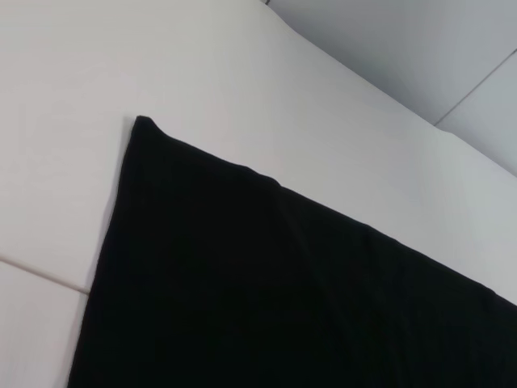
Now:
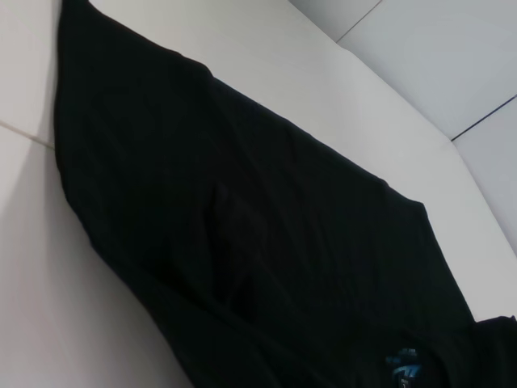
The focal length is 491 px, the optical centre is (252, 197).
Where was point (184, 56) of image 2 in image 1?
[256, 171]
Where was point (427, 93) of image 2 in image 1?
out of view
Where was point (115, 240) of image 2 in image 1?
out of view
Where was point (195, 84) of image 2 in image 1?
[262, 199]
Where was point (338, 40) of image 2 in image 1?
[436, 123]
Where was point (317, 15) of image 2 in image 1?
[413, 99]
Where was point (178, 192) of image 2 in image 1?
[227, 330]
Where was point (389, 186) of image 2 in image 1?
[498, 295]
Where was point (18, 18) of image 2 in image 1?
[84, 154]
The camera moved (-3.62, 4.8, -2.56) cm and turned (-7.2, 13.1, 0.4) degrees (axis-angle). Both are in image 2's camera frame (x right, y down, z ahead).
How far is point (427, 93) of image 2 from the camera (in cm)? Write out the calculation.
Same point in image 1: out of view, so can't triangulate
Estimated depth ≈ 101.5 cm
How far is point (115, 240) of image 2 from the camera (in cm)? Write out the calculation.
Same point in image 1: out of view, so can't triangulate
Estimated depth ≈ 27.0 cm
